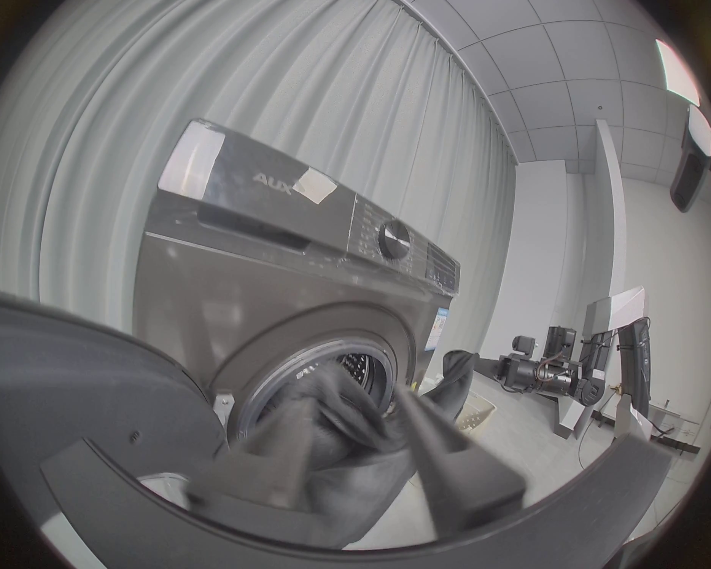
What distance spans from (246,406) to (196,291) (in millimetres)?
171

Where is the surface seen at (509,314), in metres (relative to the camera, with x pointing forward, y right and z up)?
(2.018, 1.876, -0.369)

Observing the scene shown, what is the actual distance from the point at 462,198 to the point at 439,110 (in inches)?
26.41

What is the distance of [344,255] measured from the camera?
254mm

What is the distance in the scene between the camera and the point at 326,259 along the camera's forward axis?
24.2 cm

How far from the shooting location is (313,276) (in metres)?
0.238

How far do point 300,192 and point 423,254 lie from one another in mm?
258

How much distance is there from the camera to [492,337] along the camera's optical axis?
6.993 feet

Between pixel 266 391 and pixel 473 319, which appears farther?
pixel 473 319

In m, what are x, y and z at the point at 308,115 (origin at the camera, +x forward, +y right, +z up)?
(0.641, -0.189, 0.690)

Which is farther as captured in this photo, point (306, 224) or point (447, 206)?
point (447, 206)

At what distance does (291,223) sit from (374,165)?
83.1cm

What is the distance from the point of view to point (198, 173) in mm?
135

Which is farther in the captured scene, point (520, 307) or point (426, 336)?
point (520, 307)

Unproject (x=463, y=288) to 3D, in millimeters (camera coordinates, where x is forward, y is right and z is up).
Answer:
(1557, 913, -37)

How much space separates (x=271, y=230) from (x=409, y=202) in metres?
0.982

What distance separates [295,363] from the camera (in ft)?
0.843

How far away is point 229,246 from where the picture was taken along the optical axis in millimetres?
175

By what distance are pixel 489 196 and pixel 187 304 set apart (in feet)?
7.328

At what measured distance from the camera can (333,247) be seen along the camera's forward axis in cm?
23.6

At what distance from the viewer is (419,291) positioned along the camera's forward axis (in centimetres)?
38.2

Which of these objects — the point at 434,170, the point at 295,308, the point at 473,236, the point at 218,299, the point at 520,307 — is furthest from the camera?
the point at 520,307

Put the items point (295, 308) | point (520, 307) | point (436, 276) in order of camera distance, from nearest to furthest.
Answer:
point (295, 308) < point (436, 276) < point (520, 307)
